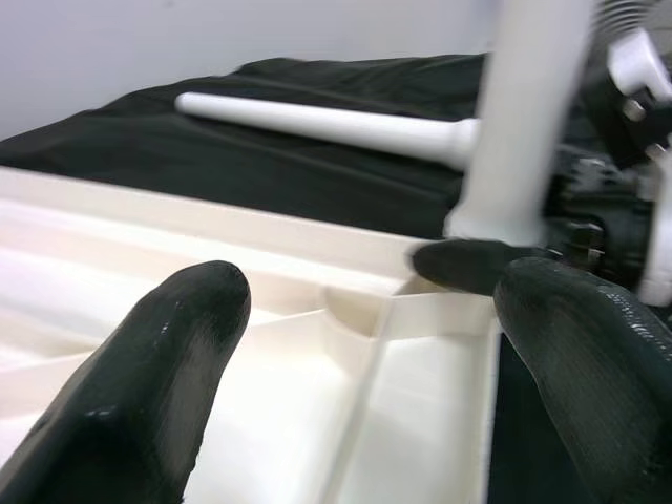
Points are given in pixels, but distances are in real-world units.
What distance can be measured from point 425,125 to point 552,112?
221 mm

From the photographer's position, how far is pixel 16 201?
335mm

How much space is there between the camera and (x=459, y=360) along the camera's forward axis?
21.6 centimetres

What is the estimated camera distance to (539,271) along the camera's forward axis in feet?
0.289

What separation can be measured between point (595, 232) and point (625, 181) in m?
0.031

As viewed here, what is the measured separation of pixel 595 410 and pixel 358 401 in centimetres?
13.6

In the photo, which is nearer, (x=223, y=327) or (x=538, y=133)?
(x=223, y=327)

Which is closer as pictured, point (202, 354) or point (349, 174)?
point (202, 354)

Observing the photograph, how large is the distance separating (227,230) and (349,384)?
146mm

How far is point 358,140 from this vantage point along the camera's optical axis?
0.447m

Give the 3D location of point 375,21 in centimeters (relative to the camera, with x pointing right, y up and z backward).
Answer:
(6.7, 47.7, -86.0)

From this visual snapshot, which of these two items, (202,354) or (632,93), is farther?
(632,93)

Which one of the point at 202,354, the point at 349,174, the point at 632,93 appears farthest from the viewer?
the point at 349,174

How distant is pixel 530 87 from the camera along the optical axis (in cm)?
20.7

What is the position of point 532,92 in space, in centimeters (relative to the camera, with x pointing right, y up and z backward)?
(9.3, 8.0, -20.7)

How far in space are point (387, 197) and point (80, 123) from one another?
369 millimetres

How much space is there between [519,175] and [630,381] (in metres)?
0.184

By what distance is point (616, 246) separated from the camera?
195 millimetres

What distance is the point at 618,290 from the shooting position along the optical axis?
0.234 feet

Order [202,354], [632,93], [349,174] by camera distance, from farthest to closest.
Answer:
[349,174], [632,93], [202,354]

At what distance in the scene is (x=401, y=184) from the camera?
0.410m

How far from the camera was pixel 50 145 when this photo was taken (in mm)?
443

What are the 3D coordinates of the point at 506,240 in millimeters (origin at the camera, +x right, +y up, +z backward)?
(90, 7, -233)
